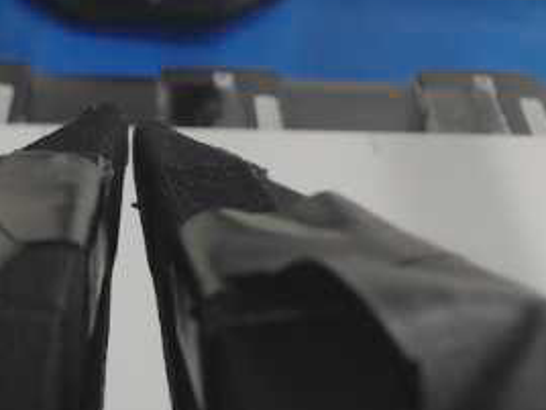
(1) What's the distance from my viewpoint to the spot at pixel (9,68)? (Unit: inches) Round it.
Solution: ~20 in.
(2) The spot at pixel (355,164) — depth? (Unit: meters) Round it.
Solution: ~0.38 m.
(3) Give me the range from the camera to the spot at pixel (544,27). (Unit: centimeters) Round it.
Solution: ~79 cm.
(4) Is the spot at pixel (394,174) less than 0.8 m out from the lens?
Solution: Yes.
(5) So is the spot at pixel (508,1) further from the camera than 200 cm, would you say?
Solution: No.
